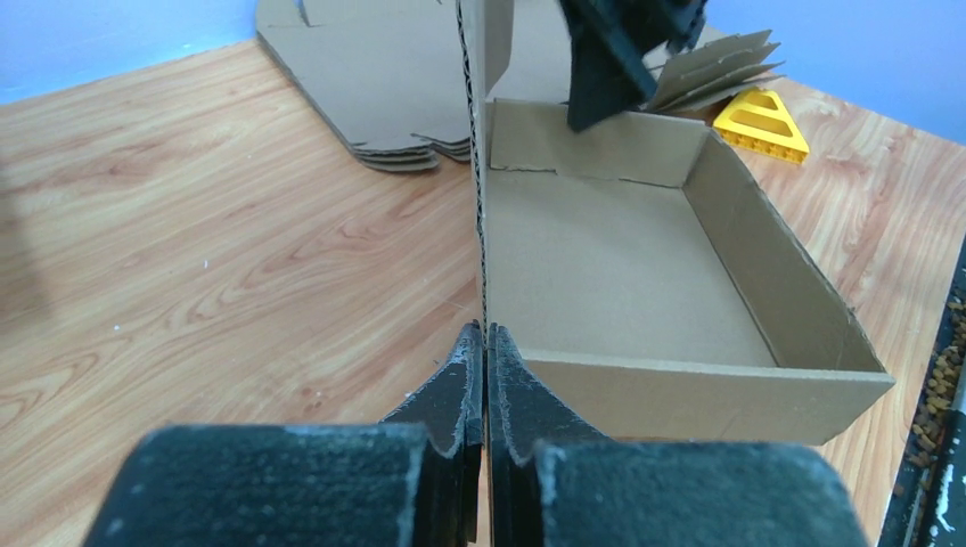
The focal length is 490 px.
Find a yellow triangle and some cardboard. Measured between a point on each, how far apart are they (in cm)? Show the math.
Yellow triangle: at (755, 125), depth ≈ 53.3 cm
Cardboard: at (676, 313), depth ≈ 33.0 cm
Difference in the image plane ≈ 25.1 cm
Depth difference = 53.3 - 33.0 = 20.3 cm
Total distance = √(difference in the image plane² + depth difference²) = √(25.1² + 20.3²) = 32.3 cm
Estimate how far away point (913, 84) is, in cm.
59.1
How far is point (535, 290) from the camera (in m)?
0.34
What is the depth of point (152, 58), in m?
0.51
